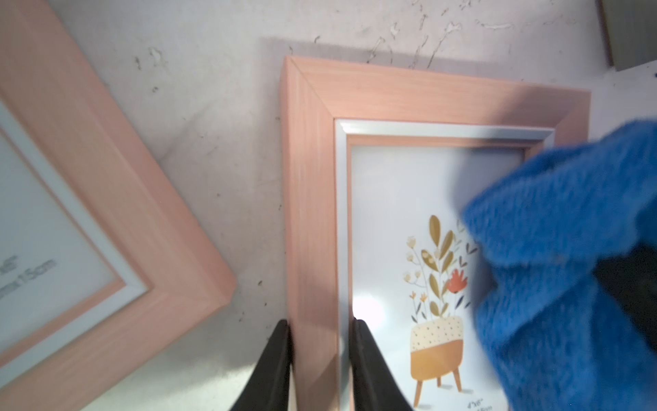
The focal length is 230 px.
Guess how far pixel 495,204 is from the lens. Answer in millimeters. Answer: Close to 98 millimeters.
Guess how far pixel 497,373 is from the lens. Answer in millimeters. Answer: Close to 118 millimeters.
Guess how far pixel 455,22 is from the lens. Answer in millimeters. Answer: Close to 109 millimeters.
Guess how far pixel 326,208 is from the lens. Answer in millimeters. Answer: Close to 83 millimeters.
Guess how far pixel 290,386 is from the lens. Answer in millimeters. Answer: Close to 89 millimeters.
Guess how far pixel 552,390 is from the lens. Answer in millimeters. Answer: Close to 99 millimeters.
